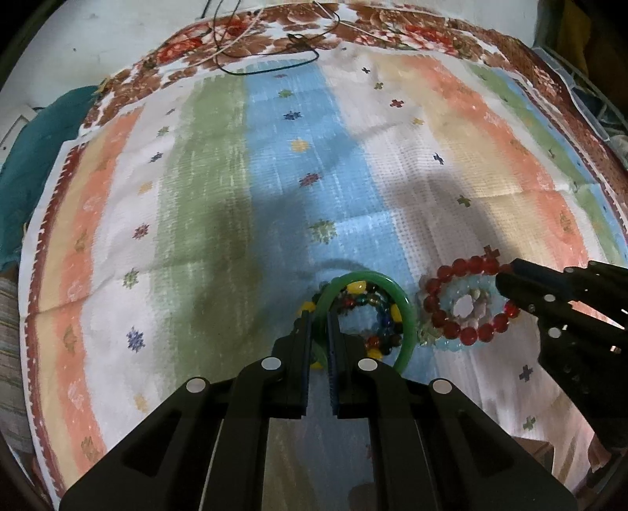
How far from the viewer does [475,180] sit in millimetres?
213

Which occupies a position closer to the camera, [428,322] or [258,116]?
[428,322]

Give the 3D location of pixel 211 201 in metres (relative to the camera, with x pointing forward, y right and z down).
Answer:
(0.215, -0.104, -0.057)

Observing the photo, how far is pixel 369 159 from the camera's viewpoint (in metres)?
0.22

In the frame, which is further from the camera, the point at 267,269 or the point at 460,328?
the point at 267,269

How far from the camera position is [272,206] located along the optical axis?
0.21 m

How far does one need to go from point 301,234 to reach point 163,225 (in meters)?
0.14

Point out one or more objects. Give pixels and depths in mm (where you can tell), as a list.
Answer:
- red bead bracelet (470, 334)
- striped cloth (236, 196): 216 mm
- multicoloured bead bracelet (381, 309)
- wire rack (596, 98)
- green bangle (406, 311)

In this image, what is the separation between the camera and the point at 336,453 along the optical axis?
13.0 centimetres

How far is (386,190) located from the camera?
0.684 feet

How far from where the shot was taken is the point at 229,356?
0.528 ft

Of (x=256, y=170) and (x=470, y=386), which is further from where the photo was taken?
(x=256, y=170)

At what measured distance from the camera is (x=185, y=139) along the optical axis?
25.6cm

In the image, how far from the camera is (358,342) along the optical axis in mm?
94

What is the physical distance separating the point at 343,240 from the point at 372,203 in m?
0.04

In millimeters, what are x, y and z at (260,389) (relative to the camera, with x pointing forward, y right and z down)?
(63, -17, 39)

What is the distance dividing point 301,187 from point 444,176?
0.15 meters

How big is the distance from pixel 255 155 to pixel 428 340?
0.785 ft
